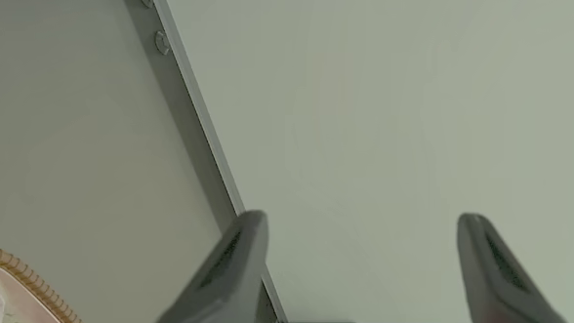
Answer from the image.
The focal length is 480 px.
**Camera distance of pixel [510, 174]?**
66.7 centimetres.

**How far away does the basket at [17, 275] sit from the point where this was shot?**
37.9 centimetres.

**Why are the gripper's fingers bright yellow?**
They aren't yellow; they're grey.

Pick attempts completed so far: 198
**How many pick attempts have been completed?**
198 pick attempts

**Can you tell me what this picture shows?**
A robot's gripper fingers point toward plain pale surfaces divided by a slanted grey metal strip, with a bit of a tan woven-looking rim in the corner.

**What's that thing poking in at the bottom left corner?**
A curved rim with tan, woven-looking edging

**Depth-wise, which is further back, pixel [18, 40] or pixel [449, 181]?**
Pixel [449, 181].

